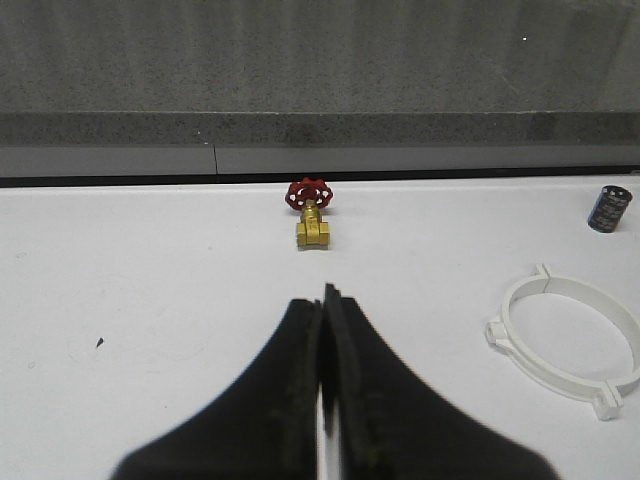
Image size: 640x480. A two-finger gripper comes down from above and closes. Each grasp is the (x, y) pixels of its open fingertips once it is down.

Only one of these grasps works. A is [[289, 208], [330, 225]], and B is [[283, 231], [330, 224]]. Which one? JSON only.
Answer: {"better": "B", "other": "slips"}

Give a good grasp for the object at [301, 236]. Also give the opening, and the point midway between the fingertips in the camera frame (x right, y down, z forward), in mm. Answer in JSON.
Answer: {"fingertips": [[286, 219], [333, 213]], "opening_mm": 51, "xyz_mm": [-12, -1, 524]}

